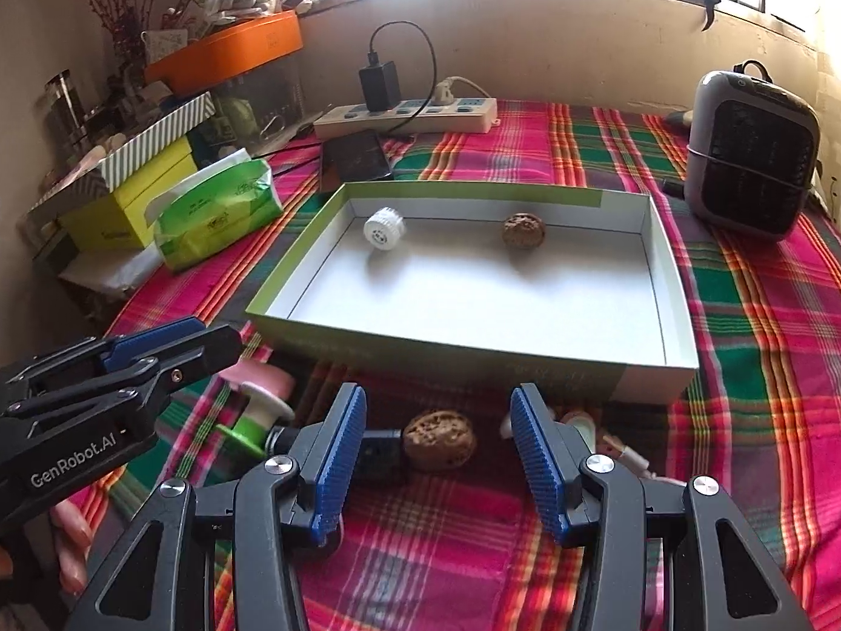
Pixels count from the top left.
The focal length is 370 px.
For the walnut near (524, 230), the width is 0.03 meters.
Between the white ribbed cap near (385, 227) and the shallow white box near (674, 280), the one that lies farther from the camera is the white ribbed cap.
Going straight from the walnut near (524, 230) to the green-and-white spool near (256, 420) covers 0.19 meters.
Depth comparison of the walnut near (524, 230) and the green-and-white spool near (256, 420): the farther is the walnut.
